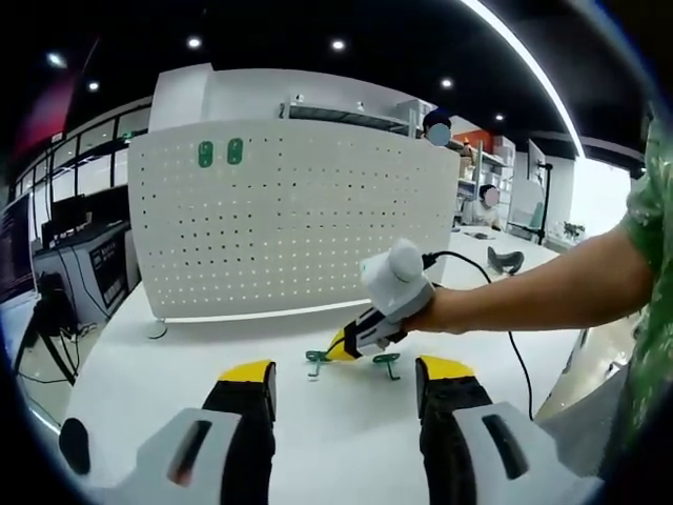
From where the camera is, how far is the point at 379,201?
42.8 cm

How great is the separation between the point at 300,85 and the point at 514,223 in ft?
9.585

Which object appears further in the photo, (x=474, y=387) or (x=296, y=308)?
(x=296, y=308)

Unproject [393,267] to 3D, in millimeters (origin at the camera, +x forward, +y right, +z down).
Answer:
(213, 50, 10)

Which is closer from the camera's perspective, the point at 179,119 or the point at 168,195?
the point at 168,195

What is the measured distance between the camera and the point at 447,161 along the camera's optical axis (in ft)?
1.489

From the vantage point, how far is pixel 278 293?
0.419m

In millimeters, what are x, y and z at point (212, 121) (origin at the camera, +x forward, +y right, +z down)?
(269, -212, -224)

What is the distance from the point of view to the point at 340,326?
41.5cm

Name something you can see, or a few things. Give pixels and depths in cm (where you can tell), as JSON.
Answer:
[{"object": "white pegboard mounting plate", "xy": [294, 221], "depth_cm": 38.3}, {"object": "white table", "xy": [158, 389]}, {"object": "black cable", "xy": [512, 343]}]

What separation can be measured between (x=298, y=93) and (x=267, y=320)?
2.900m

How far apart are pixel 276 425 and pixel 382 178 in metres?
0.444

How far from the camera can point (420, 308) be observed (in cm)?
23.0

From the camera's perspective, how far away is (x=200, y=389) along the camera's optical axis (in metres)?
0.229

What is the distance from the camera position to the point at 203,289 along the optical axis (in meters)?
0.360

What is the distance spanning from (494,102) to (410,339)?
432.0cm

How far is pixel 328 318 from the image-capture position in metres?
0.438

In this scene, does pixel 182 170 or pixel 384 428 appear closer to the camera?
pixel 384 428
